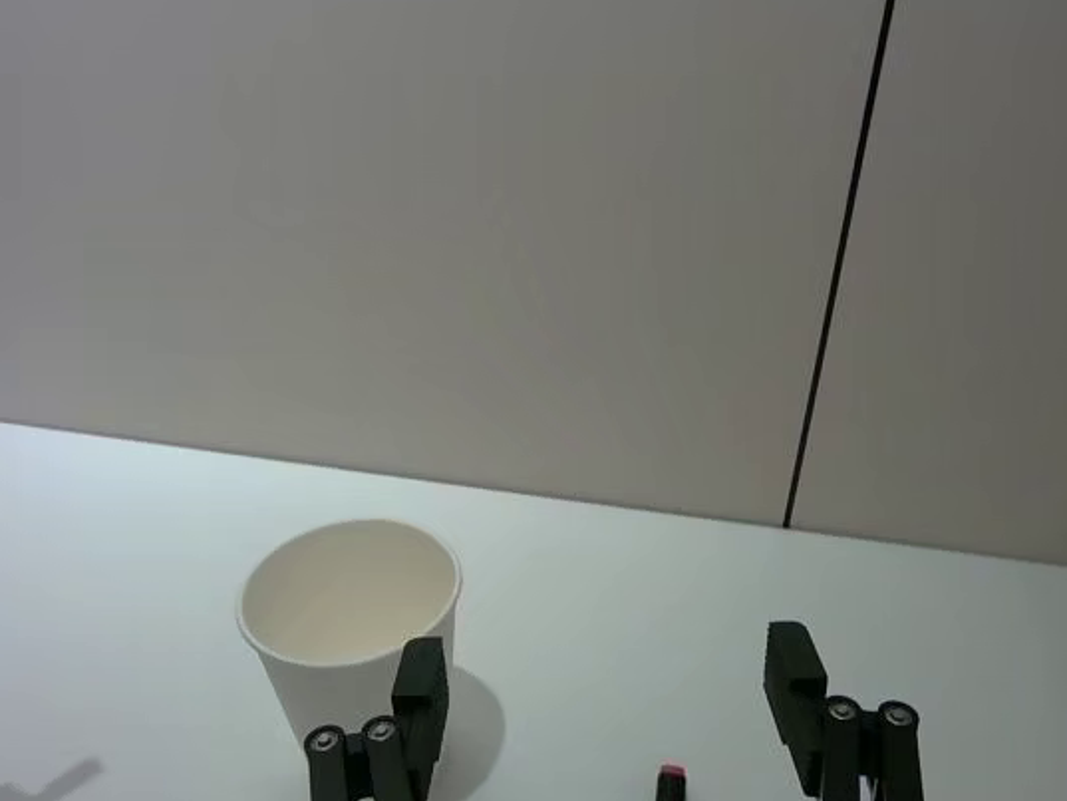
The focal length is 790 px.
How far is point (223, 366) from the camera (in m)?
0.556
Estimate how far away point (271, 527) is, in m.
0.523
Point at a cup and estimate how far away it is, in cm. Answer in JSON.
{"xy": [334, 603], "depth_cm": 35.9}
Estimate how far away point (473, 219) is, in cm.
46.5
